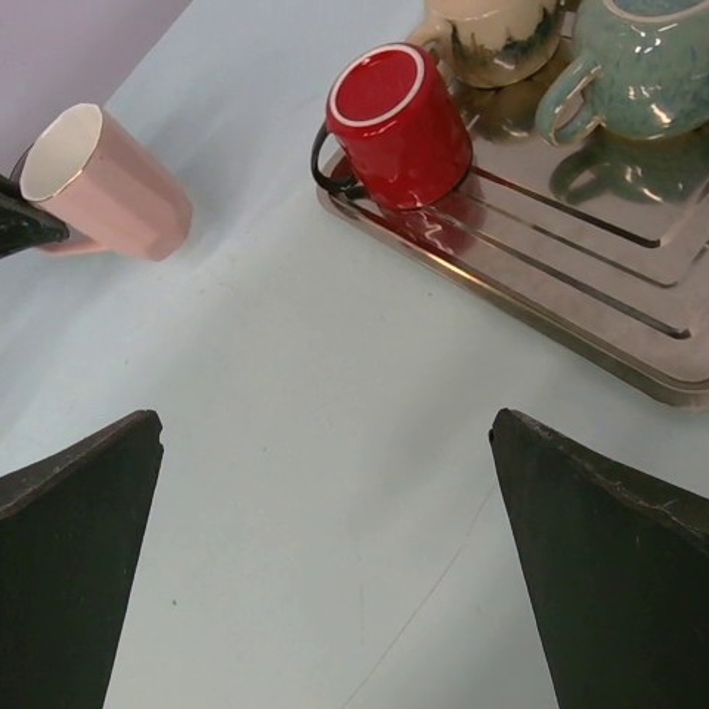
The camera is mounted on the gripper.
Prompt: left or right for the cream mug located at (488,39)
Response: right

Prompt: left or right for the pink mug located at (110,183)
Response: left

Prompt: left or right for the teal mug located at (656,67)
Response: right

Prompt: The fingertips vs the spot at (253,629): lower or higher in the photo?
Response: higher

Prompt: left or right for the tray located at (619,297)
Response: right

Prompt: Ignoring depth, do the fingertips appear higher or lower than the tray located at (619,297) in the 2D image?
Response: lower

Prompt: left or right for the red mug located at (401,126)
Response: right

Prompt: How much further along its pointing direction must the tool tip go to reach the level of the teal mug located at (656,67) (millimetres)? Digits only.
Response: 250

